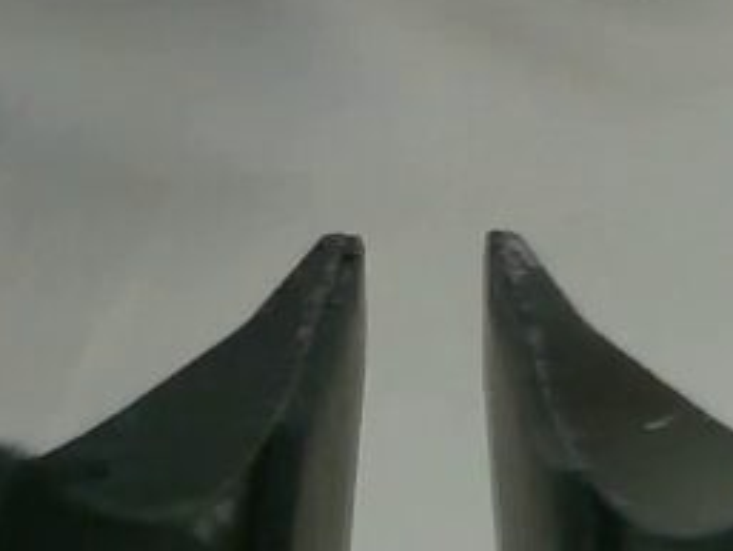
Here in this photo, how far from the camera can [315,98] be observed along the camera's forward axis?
192 mm

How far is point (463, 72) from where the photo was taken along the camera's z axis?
19.8 cm

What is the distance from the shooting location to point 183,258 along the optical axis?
0.201 metres

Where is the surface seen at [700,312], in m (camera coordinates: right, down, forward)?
(0.074, 0.008, 0.248)

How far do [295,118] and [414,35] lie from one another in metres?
0.025

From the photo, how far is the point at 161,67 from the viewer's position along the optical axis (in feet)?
0.593

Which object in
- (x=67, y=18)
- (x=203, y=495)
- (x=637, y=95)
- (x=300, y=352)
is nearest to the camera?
(x=203, y=495)

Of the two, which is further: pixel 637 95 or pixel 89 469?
pixel 637 95

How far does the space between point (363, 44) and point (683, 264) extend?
0.305ft

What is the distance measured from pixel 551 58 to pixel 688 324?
0.079 m

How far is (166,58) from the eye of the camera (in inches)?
7.10

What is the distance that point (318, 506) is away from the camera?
90 millimetres

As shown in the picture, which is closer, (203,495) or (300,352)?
(203,495)

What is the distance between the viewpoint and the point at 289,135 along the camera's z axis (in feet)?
0.637

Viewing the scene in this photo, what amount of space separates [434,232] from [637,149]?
0.145 feet

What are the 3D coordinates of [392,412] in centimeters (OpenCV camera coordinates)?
(0.6, 2.7, 23.6)

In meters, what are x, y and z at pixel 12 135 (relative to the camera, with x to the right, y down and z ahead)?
(-0.057, -0.023, 0.180)

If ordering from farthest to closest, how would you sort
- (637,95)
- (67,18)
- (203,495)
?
(637,95), (67,18), (203,495)

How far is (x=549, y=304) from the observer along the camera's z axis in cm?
11.7

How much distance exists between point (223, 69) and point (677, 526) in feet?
0.495

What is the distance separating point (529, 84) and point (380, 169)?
3.2cm

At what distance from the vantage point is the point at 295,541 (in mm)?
75
